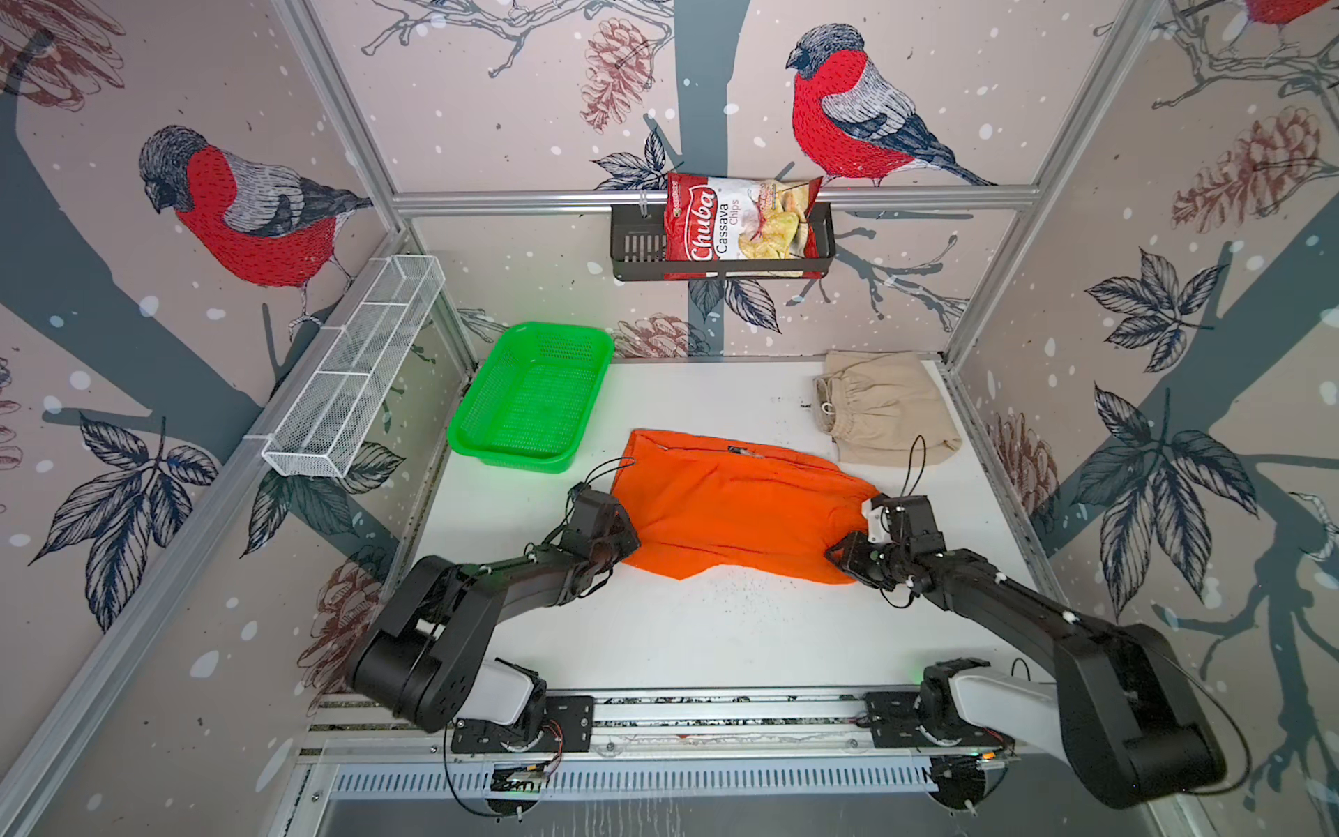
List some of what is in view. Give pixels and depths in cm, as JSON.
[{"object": "green plastic basket", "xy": [532, 405], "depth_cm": 115.0}]
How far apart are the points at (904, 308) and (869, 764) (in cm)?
89.5
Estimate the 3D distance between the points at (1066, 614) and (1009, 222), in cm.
80.6
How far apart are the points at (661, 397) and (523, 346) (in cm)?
34.6
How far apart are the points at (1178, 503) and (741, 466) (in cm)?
65.7
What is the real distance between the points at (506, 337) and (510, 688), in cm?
79.5
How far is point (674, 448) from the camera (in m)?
1.045
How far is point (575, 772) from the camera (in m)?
0.716
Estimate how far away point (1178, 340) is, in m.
0.685
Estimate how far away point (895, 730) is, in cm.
73.6
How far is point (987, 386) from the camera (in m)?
1.142
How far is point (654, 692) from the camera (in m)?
0.783
